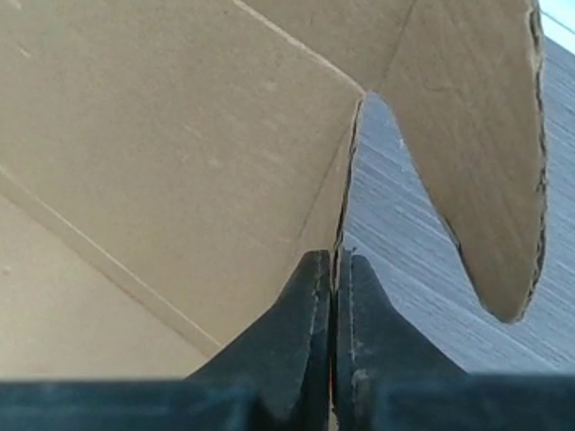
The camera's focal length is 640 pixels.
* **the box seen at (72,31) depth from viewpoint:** 0.183 meters
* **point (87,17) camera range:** 0.173 meters
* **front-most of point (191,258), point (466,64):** point (466,64)
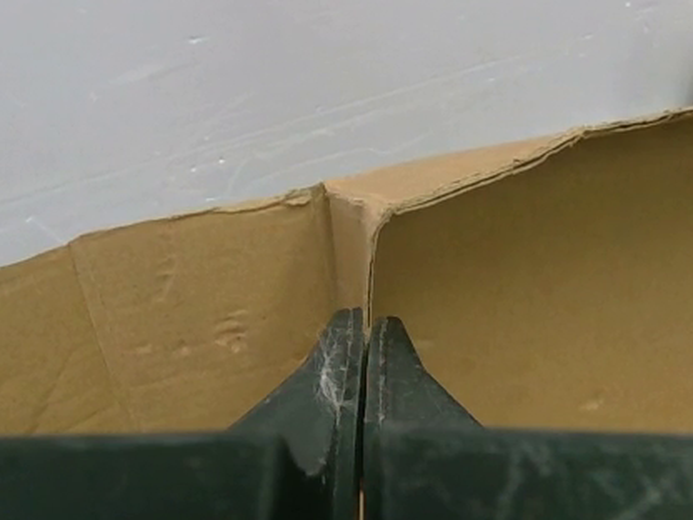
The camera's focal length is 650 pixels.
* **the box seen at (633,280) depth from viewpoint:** 0.193 meters
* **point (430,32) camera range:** 0.405 meters
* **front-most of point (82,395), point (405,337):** point (405,337)
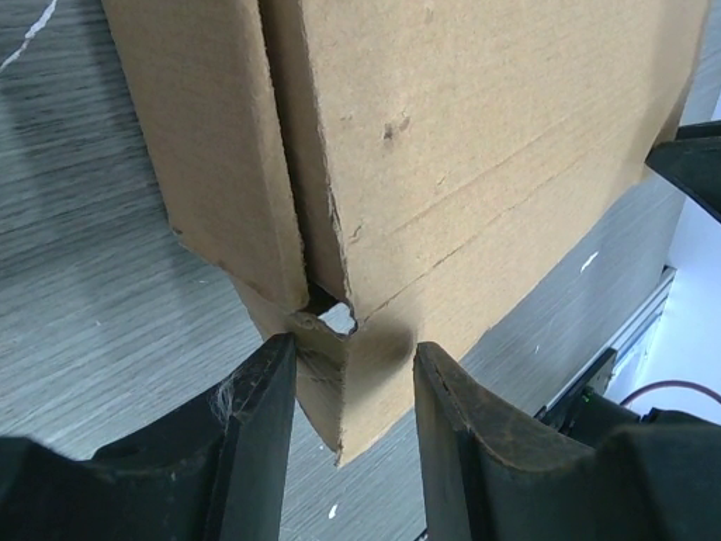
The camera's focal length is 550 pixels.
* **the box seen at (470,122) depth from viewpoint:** 0.138 meters
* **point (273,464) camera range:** 0.111 meters
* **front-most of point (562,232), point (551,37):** point (551,37)
